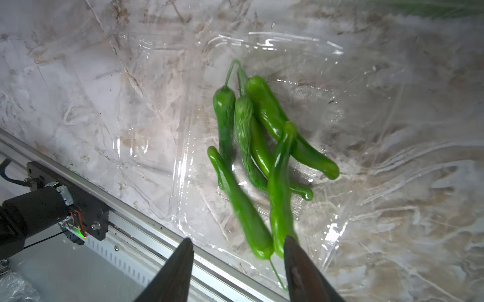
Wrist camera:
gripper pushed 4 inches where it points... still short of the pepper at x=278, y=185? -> No
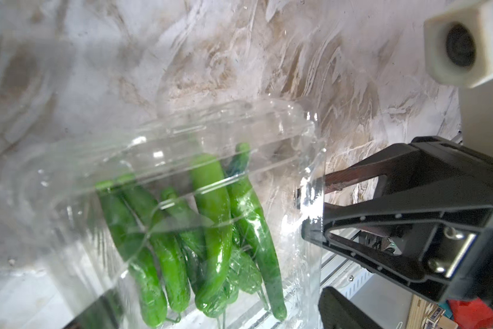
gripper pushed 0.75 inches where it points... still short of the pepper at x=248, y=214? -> Yes
